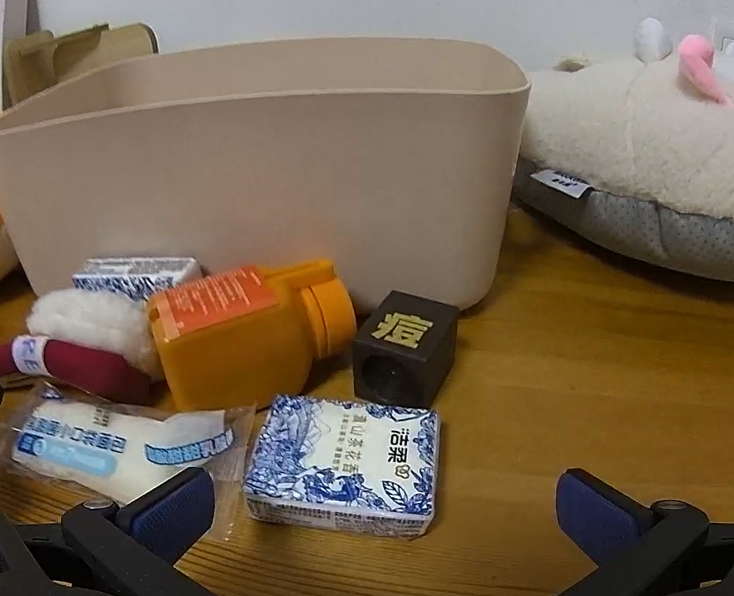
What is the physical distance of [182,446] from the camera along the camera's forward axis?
0.179 m

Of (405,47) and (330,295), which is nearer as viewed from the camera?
(330,295)

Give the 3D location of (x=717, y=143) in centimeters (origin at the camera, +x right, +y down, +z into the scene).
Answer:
(17.6, -8.3, 22.3)

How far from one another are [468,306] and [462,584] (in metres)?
0.144

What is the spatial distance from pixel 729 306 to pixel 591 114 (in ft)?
0.477

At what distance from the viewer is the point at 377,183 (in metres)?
0.215

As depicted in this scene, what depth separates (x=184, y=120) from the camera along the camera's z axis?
199mm

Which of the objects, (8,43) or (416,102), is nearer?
(416,102)

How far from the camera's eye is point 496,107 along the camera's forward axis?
0.199 m

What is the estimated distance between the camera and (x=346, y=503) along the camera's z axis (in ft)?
0.527

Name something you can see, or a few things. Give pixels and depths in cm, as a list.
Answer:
- blue-patterned tissue pack [345, 467]: 17.1 cm
- dark cube [406, 349]: 20.2 cm
- white label [30, 356]: 19.9 cm
- beige container [266, 170]: 21.2 cm
- blue-white carton [137, 274]: 22.7 cm
- cream plush [704, 163]: 22.7 cm

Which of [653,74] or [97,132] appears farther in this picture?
[653,74]

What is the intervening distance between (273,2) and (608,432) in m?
0.512

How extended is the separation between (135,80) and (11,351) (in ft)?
0.852

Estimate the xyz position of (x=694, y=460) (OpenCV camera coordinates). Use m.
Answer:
(0.136, 0.065, 0.185)

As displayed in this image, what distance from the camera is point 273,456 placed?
175 mm

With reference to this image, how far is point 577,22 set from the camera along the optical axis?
0.447 meters

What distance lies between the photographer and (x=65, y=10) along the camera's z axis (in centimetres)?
52.4
